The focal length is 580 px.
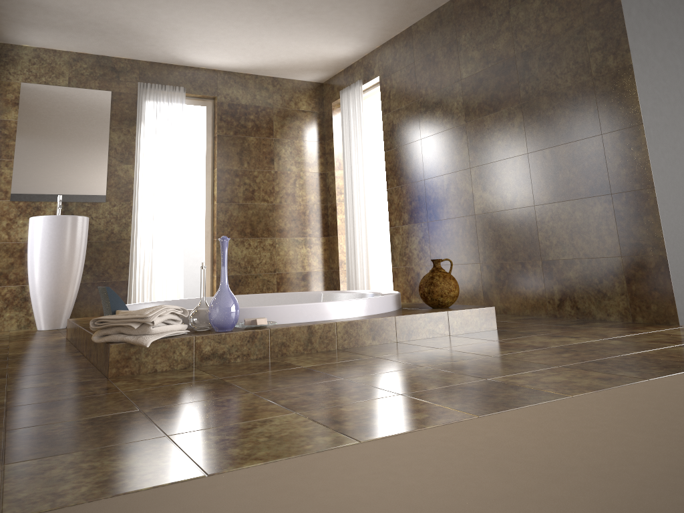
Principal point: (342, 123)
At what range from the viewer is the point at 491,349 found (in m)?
2.46

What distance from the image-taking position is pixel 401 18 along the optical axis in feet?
16.8

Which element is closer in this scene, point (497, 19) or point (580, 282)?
point (580, 282)

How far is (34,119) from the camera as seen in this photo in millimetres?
5209

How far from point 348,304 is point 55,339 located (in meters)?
2.19

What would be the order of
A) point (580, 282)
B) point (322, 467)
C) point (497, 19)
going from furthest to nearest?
point (497, 19), point (580, 282), point (322, 467)

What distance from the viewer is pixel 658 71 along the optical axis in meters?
3.43

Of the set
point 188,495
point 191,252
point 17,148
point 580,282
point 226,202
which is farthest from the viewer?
point 191,252

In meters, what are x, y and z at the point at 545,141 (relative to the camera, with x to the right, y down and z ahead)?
(1.35, 0.12, 3.83)

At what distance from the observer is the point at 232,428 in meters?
1.40

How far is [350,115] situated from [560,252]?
289 centimetres

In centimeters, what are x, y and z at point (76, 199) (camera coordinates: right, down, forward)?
(-240, 68, 522)

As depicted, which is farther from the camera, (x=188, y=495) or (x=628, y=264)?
(x=628, y=264)

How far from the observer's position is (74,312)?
5.01 m

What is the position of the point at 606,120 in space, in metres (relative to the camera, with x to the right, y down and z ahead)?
(1.57, -0.02, 3.44)

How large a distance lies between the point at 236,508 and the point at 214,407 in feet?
2.50

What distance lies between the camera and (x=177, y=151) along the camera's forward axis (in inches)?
227

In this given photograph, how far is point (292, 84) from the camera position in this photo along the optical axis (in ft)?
21.7

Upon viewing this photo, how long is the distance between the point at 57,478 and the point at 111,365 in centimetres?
120

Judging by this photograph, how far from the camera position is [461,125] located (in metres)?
4.57

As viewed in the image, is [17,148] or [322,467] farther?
[17,148]

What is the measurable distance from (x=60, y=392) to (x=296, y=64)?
4.48 meters

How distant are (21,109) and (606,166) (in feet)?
15.7
